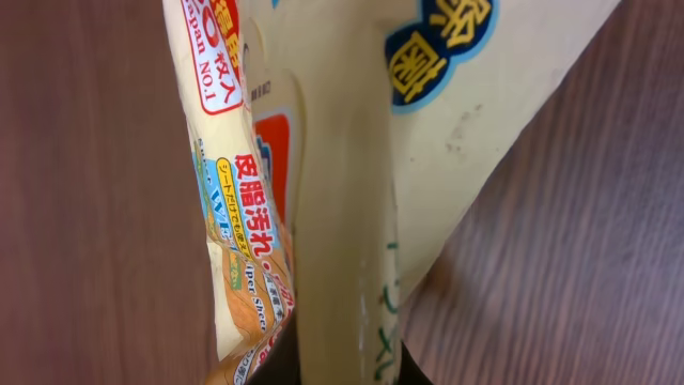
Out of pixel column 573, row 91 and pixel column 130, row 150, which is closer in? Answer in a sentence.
Pixel column 573, row 91 is nearer the lens.
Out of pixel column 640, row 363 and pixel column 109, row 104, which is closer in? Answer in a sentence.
Pixel column 640, row 363 is nearer the lens.
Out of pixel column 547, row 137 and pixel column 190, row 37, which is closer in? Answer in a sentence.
Pixel column 190, row 37 is nearer the lens.
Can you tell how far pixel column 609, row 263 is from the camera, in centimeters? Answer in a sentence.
It's 17.6 centimetres away.
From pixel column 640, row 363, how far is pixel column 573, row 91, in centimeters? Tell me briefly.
approx 14.5 centimetres
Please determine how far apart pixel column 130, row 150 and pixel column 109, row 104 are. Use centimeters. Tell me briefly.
Roughly 3.6 centimetres.
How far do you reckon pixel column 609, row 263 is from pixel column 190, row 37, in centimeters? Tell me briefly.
About 21.9 centimetres, straight-line.
